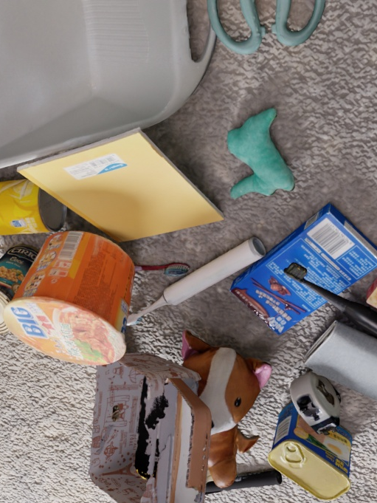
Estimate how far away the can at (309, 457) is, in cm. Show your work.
Endpoints: (271, 446), (350, 484)
Actual size ~ 11.1 cm
Size in the image = sqrt((350 - 271)**2 + (484 - 446)**2) = 88 px
Focal length ~ 680 px
Depth = focal length * actual size / size in the image = 680 * 11.1 / 88 = 85.8 cm
